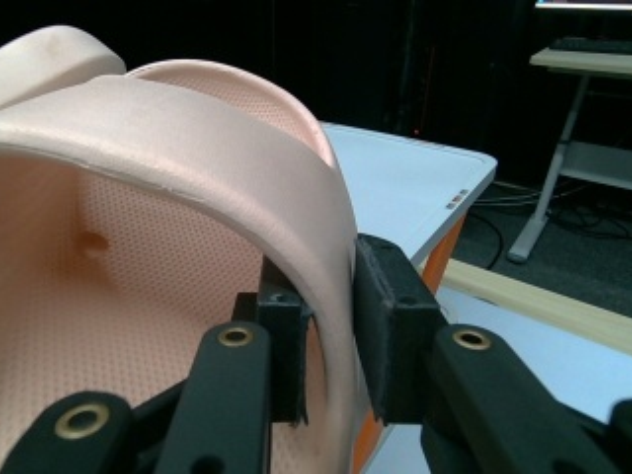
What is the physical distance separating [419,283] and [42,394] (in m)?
0.117

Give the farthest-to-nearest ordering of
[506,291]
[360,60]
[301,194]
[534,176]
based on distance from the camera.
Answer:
[534,176]
[360,60]
[506,291]
[301,194]

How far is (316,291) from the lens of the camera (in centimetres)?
8.0

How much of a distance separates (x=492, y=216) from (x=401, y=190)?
1.903 meters

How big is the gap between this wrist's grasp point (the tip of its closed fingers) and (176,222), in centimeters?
7.9

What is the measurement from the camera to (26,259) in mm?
134

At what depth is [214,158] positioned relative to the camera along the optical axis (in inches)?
3.12

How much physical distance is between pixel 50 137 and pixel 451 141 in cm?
191.6

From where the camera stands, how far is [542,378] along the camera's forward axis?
39.0cm

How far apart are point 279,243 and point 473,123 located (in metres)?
1.830

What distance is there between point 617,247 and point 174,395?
2.162 m

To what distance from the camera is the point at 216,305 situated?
0.168 m

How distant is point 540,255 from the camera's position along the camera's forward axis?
1777 millimetres

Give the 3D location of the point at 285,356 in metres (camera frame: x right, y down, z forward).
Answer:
(-0.005, 0.021, 0.075)

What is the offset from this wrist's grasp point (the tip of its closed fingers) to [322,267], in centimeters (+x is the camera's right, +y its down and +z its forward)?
(0.0, -0.3, -3.0)

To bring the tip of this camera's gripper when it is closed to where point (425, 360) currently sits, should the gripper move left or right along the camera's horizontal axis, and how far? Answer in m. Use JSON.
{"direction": "right", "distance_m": 0.018}

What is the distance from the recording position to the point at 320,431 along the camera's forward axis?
0.301ft

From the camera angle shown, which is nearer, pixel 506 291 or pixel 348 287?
pixel 348 287

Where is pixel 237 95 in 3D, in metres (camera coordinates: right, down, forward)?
(-0.032, -0.058, 0.175)

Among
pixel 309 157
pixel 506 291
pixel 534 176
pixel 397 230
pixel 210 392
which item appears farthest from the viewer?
pixel 534 176

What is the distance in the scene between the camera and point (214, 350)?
0.216 feet

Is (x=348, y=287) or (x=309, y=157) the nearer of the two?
(x=348, y=287)

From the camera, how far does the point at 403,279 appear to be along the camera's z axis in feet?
0.277

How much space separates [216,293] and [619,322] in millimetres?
493

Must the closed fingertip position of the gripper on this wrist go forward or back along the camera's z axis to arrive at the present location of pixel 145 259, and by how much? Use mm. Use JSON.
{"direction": "forward", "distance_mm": 52}

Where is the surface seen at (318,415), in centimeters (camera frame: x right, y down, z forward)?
(0.1, 3.8, 9.2)

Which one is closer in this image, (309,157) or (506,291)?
(309,157)
